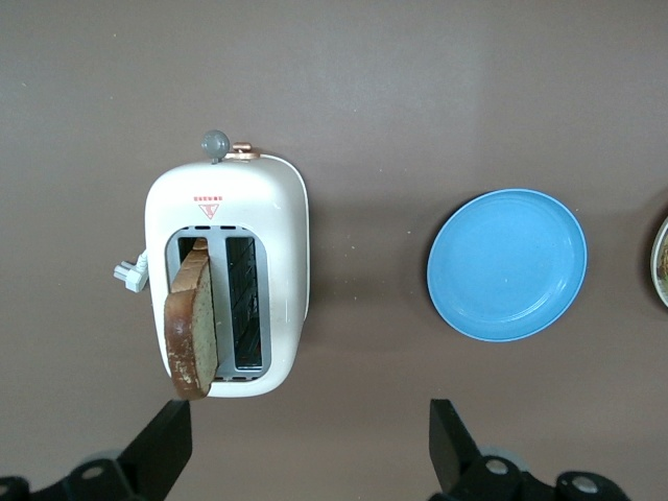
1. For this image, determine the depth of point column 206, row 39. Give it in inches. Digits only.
17.8
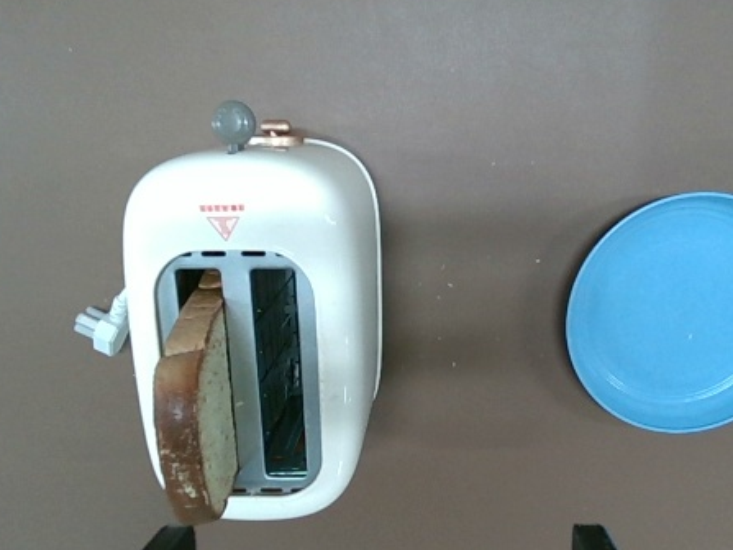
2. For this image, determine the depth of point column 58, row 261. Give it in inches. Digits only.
21.3
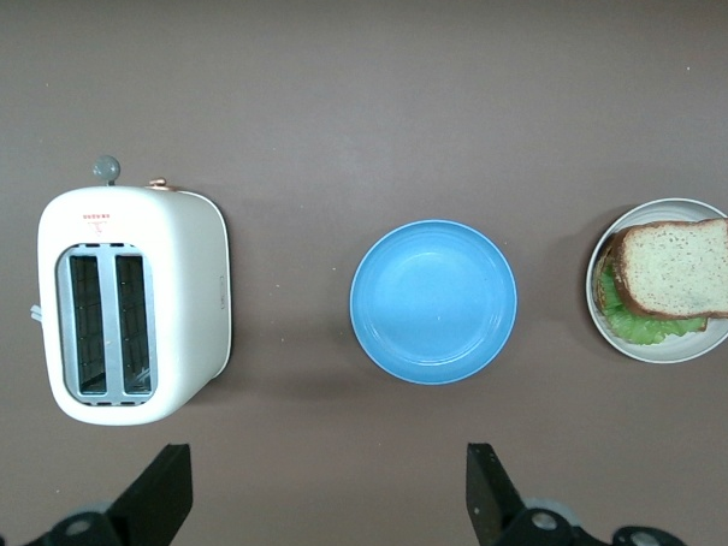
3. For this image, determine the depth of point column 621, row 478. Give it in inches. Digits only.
23.7
